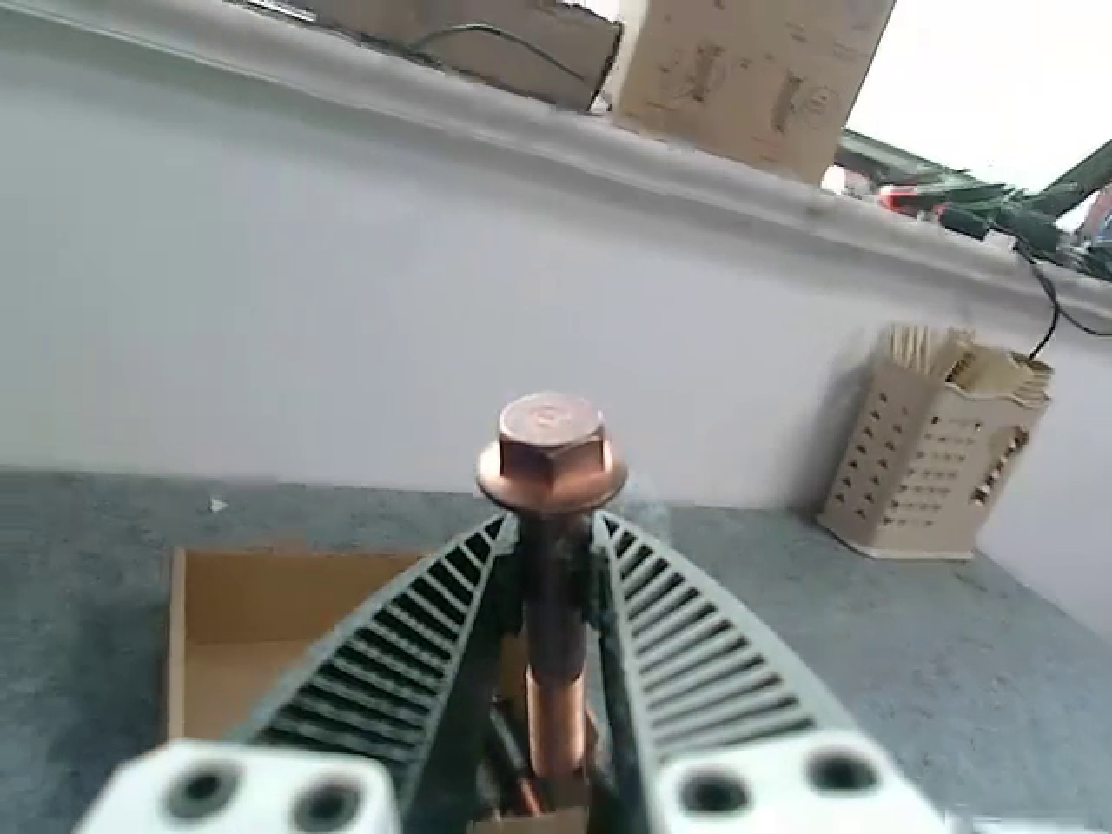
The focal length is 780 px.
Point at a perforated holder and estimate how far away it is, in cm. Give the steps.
Location: (932, 452)
Edges: (896, 556), (960, 389)
Size in the image = √((960 - 896)² + (556 - 389)²) = 179 px
Actual size ≈ 14.9 cm
Depth = focal length × actual size / size in the image = 780 × 14.9 / 179 = 64.9 cm
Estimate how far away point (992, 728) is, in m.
0.47
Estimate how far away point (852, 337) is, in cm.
66.2
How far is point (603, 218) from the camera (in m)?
0.52
